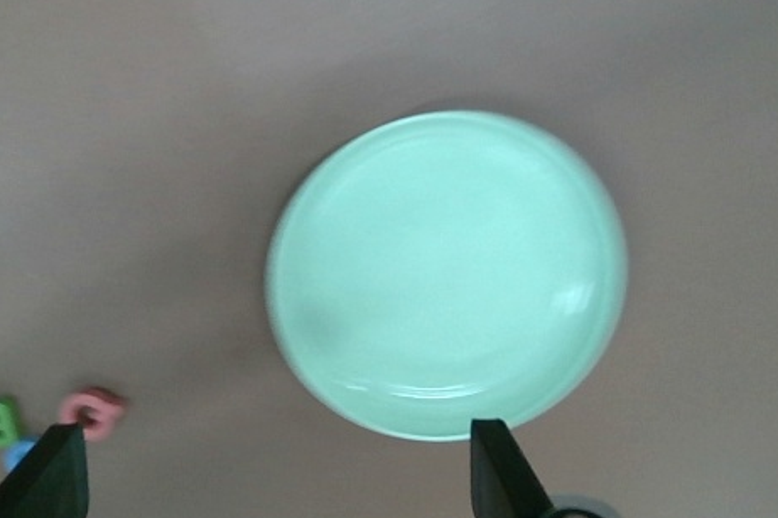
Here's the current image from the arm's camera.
With the gripper as reference, the green plate at (446, 277) sits to the right.
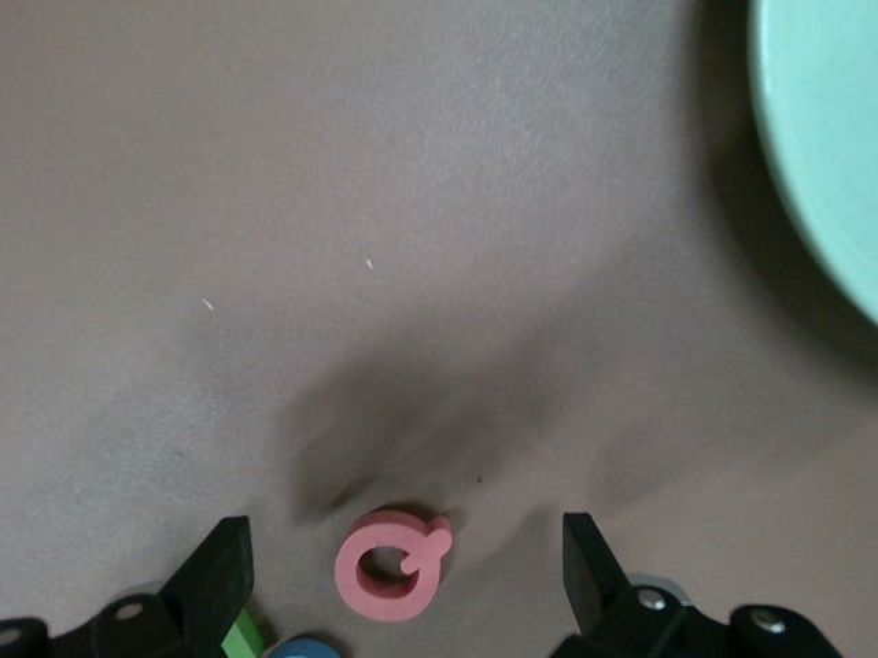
With the gripper as reference, the green plate at (812, 47) sits to the right.
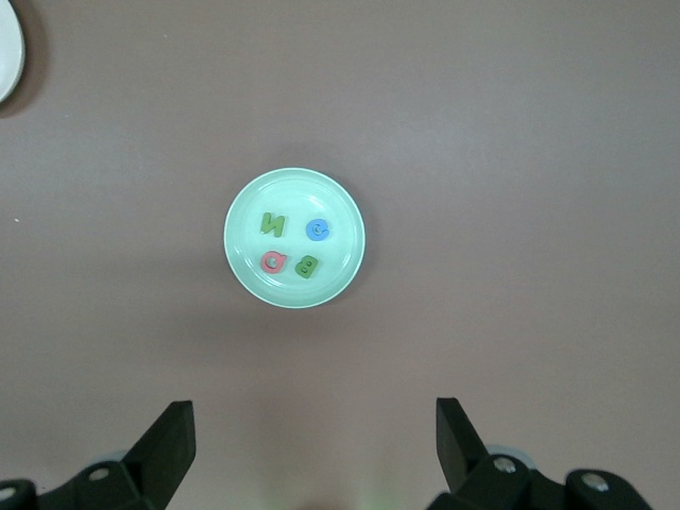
With the gripper as reference, the green plate at (293, 225) sits to the left.
